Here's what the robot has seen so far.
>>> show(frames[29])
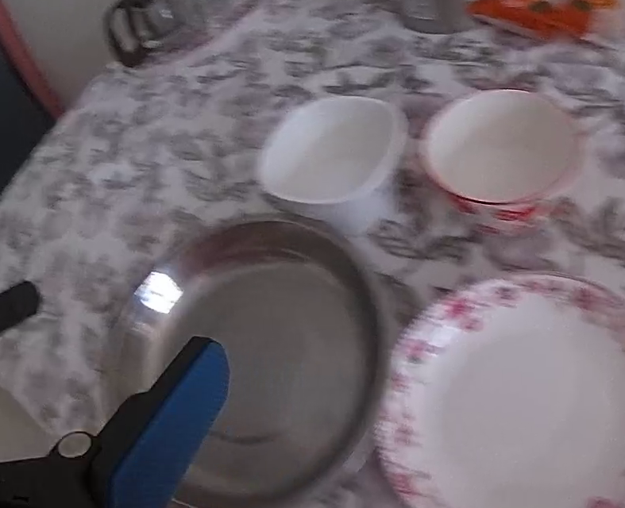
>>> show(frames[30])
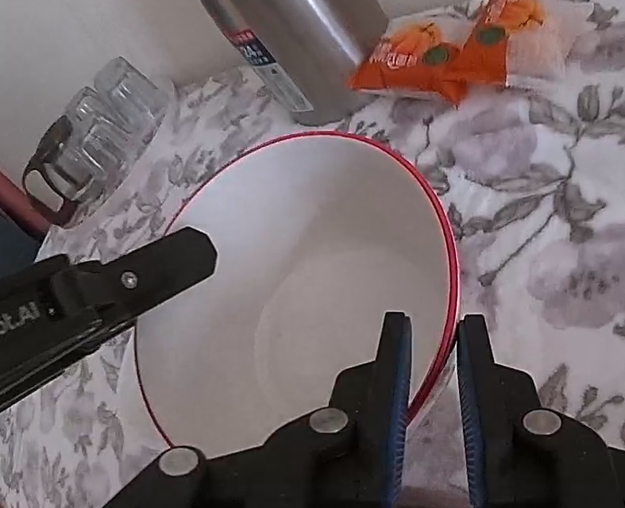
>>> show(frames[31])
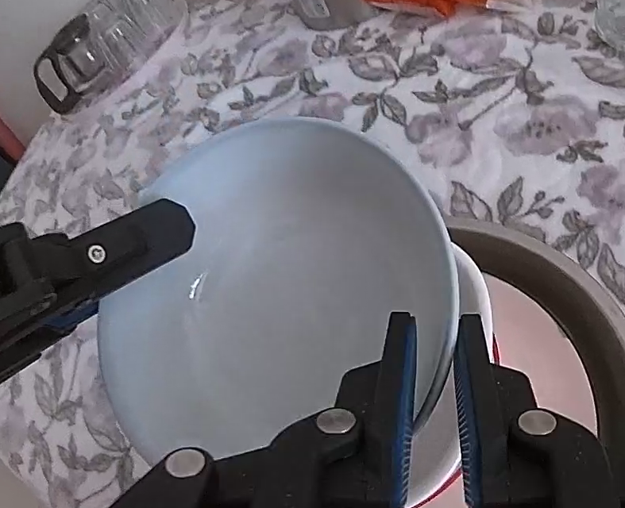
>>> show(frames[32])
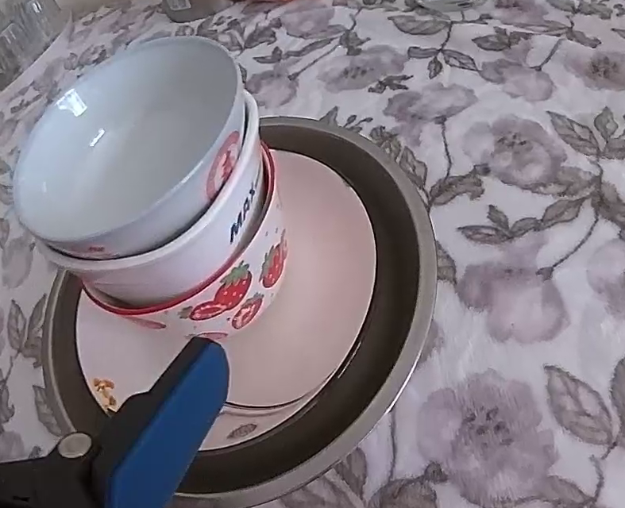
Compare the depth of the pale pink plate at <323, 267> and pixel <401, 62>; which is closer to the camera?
The pale pink plate at <323, 267>
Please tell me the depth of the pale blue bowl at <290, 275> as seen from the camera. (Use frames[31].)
16.3 cm
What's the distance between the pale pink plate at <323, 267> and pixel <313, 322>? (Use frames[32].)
2.9 cm
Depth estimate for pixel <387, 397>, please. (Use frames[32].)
18.8 cm
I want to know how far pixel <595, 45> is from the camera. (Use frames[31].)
32.9 cm
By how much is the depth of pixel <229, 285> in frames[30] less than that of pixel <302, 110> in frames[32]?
19.4 cm
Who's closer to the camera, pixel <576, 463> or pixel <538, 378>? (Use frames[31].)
Pixel <576, 463>
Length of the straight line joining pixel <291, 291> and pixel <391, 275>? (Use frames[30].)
4.8 cm
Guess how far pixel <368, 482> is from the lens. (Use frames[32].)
22.9 cm
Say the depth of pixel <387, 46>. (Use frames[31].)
44.1 cm
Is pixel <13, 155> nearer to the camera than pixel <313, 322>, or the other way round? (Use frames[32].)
Pixel <313, 322>
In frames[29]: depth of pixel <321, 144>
42.6 cm
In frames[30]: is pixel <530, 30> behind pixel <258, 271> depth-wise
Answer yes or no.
Yes
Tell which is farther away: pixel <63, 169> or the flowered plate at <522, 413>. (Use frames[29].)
Pixel <63, 169>
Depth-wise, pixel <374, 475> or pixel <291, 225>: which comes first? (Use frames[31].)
Pixel <374, 475>
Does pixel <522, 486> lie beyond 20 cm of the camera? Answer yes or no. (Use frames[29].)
Yes
